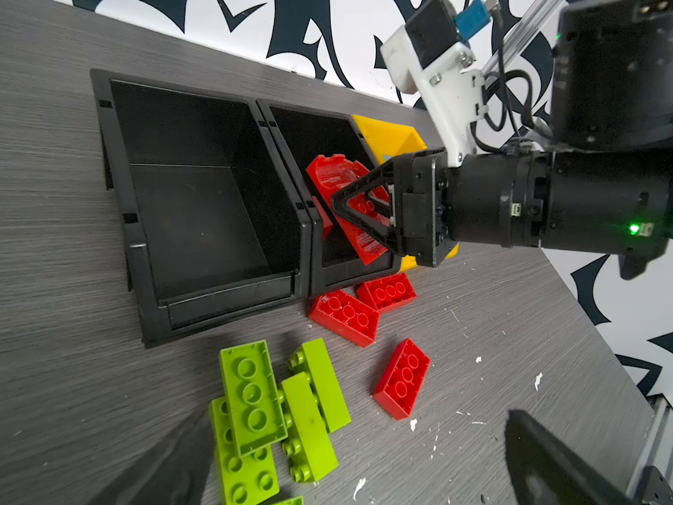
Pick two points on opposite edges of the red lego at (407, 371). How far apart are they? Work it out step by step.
True size ≈ 6.8 cm
Edge pixels: (388, 411), (419, 349)
Size in pixels = √((419 − 388)² + (411 − 349)²) = 69 px
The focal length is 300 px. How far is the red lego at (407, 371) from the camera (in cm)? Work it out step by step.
Depth = focal length × true size ÷ size in pixels = 300 × 6.8 ÷ 69 = 29.6 cm
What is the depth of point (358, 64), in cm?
60.1
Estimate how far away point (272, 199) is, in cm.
26.4
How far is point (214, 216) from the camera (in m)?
0.29
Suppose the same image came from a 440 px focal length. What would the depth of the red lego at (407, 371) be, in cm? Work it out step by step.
Depth = focal length × true size ÷ size in pixels = 440 × 6.8 ÷ 69 = 43.4 cm
